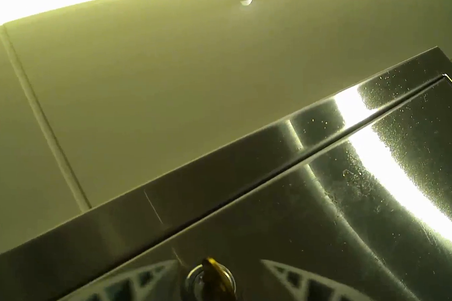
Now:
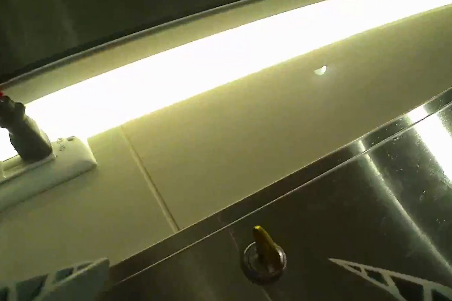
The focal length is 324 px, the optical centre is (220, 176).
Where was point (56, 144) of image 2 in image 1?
out of view
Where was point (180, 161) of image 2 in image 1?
[94, 93]
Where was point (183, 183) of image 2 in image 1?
[97, 129]
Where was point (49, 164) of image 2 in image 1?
out of view
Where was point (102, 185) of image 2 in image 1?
out of view
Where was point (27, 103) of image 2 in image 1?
out of view
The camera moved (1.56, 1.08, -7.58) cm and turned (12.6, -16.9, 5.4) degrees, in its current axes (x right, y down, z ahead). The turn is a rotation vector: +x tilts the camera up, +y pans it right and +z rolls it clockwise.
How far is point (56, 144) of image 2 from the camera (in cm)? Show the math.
Same point in image 1: out of view, so can't triangulate
Depth: about 26.0 cm
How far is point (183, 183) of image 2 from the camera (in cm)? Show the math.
Same point in image 1: (97, 129)
Lens distortion: small
Without the rotation = (97, 129) rotated by (-12.6, 16.9, -5.4) degrees = (198, 208)
Disparity in y = 208 - 183 = 25 px
Pixels from centre = 208 - 176 = 32 px
Depth = (focal length * move down - pixels from centre * move ahead) / disparity = (324 * 1.08 - 32 * (-7.58)) / 25 = (349.92 - (-242.56)) / 25 = 592.48 / 25 = 23.7 cm
